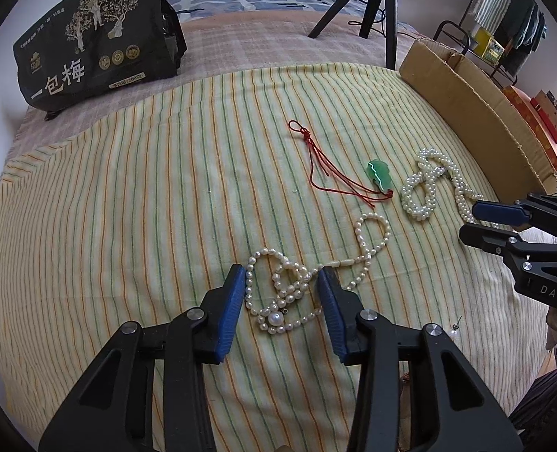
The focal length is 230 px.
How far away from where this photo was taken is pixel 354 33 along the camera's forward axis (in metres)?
0.272

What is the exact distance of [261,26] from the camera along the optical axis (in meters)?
0.244

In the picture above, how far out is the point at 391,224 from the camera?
0.139 metres

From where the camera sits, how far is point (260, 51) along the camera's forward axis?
0.208 metres

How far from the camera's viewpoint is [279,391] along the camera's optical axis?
0.326ft

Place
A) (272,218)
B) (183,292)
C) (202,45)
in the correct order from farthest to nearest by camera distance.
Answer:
(202,45) → (272,218) → (183,292)

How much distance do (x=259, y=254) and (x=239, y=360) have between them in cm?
6.1

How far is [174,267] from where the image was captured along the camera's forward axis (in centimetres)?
11.8

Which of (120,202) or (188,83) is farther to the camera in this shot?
(188,83)

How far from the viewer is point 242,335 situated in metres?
0.109

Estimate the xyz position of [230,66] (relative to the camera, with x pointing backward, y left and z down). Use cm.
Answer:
(-19.1, 5.1, -16.7)

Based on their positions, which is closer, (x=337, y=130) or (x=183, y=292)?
(x=183, y=292)

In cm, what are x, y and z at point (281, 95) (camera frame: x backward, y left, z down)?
(-17.3, -0.3, -11.3)

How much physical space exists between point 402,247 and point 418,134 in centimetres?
12.4

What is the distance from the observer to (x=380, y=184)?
14.6 centimetres

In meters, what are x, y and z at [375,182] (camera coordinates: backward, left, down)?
(-0.150, -0.070, -0.031)

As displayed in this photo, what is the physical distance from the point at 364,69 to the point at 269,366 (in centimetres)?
29.3

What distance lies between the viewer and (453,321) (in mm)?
117

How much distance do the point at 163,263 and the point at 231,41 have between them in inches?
11.11

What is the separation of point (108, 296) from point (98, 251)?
30mm

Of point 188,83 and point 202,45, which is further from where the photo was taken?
point 202,45

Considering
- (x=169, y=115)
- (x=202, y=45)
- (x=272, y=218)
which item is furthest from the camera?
(x=202, y=45)

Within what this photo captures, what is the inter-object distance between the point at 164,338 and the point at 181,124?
0.497 ft
